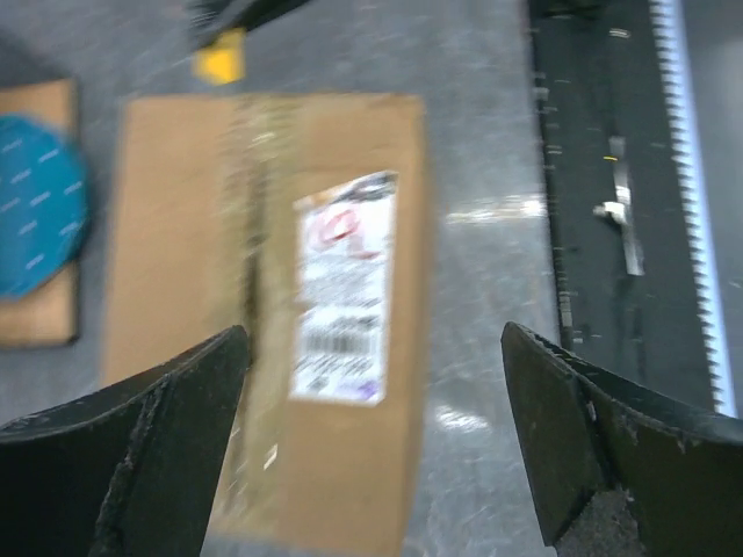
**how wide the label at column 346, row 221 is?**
5.2 cm

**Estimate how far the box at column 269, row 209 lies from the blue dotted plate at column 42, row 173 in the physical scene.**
37.2 cm

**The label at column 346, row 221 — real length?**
12.3 cm

